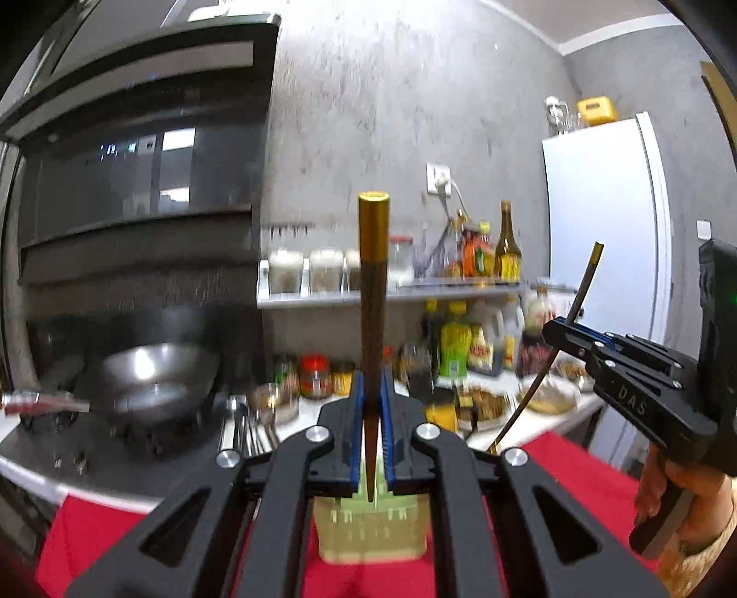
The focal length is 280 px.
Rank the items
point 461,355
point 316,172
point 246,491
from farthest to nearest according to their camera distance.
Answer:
point 461,355 → point 316,172 → point 246,491

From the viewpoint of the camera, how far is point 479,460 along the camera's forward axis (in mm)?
71

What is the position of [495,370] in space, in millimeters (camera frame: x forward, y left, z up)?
(824, -405, -191)

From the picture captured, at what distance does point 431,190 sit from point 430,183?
2.2 cm

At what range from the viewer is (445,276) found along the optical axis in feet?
2.45

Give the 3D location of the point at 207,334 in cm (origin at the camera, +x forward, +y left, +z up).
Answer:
(65.4, 41.8, -6.2)

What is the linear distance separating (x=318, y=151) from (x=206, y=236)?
1.204 feet

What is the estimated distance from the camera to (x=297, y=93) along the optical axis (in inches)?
24.13

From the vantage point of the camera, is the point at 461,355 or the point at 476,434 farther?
the point at 461,355

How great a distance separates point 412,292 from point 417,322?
0.19m

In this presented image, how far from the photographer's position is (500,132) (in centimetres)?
84.5

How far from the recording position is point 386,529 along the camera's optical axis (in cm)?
24.5

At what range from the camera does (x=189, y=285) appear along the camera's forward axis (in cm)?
62.1

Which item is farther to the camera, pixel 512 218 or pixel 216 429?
pixel 512 218

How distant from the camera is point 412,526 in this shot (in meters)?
0.25

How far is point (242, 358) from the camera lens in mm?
695

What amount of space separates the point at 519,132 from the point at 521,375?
953mm
